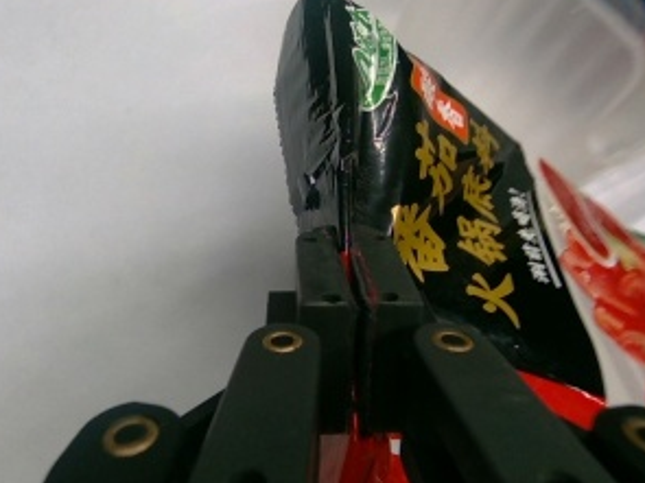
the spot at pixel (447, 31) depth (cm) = 23.2
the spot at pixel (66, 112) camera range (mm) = 193
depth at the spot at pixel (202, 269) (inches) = 7.1
